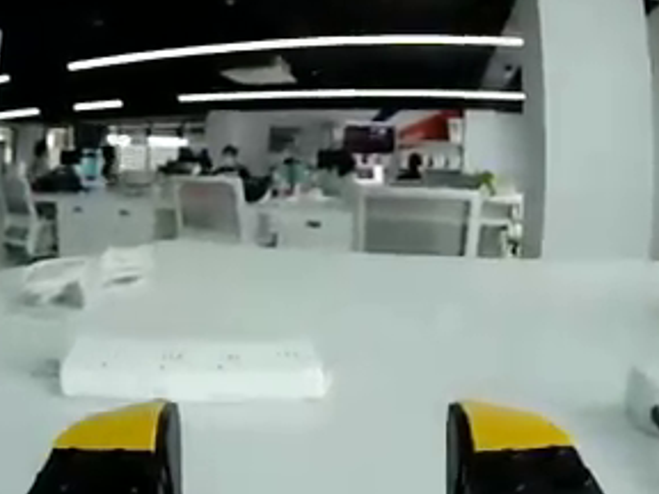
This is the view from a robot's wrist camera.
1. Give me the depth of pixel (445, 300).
Roughly 70.7 cm.
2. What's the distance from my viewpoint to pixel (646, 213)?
I'd say 243.6 cm.
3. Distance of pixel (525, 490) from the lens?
The depth is 7.6 cm.
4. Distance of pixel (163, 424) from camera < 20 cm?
Yes
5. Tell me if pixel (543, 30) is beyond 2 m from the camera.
Yes
